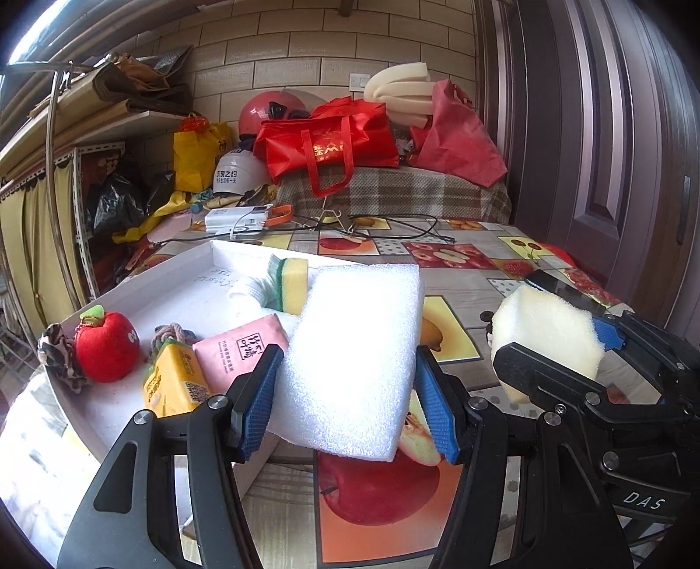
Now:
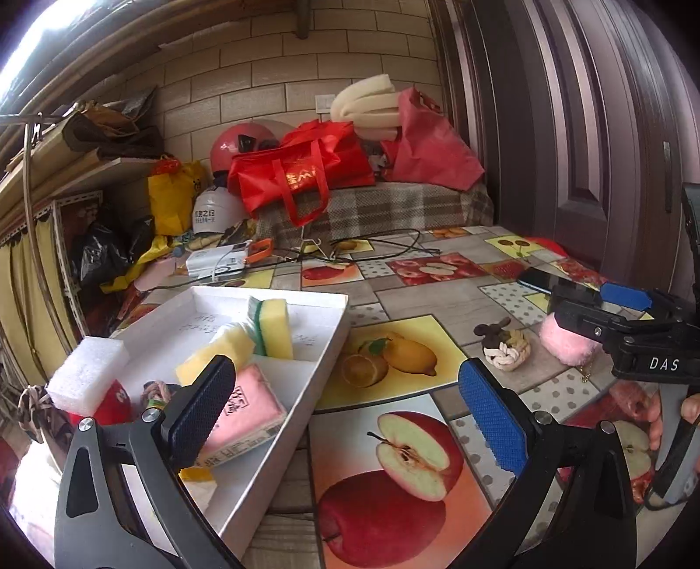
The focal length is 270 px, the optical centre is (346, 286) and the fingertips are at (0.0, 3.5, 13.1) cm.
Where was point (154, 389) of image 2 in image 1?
[167, 331]
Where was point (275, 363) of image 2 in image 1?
[290, 318]
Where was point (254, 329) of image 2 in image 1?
[273, 285]
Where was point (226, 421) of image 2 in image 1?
[242, 364]
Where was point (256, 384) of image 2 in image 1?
[274, 333]
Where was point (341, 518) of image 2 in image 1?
[339, 472]
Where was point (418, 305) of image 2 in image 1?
[429, 286]
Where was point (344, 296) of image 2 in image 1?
[364, 266]
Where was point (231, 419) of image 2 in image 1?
[247, 363]
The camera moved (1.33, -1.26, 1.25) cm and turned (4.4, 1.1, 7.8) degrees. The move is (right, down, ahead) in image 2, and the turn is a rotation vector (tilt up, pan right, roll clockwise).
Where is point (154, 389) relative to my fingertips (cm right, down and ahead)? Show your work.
In image 1: (167, 331)
Lens distortion: too large to triangulate
Depth by eye ~ 16.5 cm
Right of the camera ~ -15.5 cm
Down from the camera ~ 8.3 cm
Offset = (right, down, depth) - fingertips = (-15.5, 8.3, 16.5) - (0.0, 3.5, 13.1) = (-15.5, 4.8, 3.4) cm
Would closing now pinch that exact spot? no
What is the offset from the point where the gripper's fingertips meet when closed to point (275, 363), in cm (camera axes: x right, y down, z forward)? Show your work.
In image 1: (290, 318)
Lens distortion: too large to triangulate
Depth by eye ~ 22.4 cm
Right of the camera ~ -6.2 cm
Down from the camera ~ 6.7 cm
Offset = (right, down, depth) - fingertips = (-6.2, 6.7, 22.4) - (0.0, 3.5, 13.1) = (-6.2, 3.2, 9.3) cm
Would closing now pinch that exact spot? no
